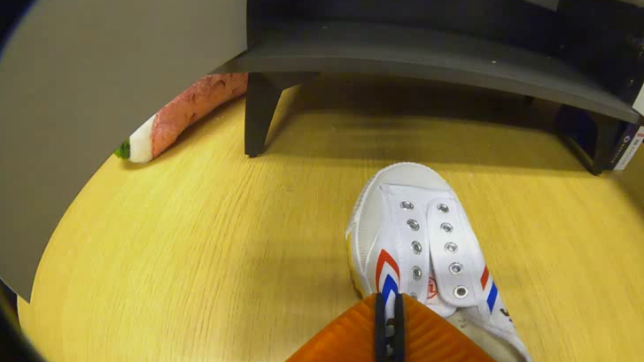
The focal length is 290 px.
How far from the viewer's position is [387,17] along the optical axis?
14.27 inches

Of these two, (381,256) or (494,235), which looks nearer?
(381,256)

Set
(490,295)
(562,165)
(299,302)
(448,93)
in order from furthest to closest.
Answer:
(448,93) → (562,165) → (299,302) → (490,295)

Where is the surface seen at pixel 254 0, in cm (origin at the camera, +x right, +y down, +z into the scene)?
(-6.8, -16.8, 18.7)

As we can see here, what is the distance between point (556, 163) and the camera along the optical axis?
262mm

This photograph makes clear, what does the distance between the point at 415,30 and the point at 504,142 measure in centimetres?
20.7

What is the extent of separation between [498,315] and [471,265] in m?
0.04

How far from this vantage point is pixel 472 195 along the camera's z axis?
0.24m

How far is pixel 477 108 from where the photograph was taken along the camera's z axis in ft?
1.17

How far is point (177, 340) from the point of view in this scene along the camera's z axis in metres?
0.15

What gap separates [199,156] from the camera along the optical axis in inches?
11.75

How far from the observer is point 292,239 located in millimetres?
214

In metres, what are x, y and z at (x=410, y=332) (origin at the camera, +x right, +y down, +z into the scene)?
(0.032, 0.070, 0.095)

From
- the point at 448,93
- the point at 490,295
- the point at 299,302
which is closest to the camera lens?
the point at 490,295

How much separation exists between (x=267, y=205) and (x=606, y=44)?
496 mm

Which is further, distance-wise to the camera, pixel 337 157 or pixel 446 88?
pixel 446 88

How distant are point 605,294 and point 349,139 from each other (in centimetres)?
32.0

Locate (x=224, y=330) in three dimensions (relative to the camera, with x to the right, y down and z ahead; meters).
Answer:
(-0.073, 0.112, 0.160)

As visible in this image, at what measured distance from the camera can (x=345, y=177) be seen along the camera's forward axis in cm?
26.2

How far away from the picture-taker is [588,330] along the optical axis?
0.11 m

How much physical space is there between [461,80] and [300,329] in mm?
243

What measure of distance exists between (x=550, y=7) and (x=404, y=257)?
51.6cm
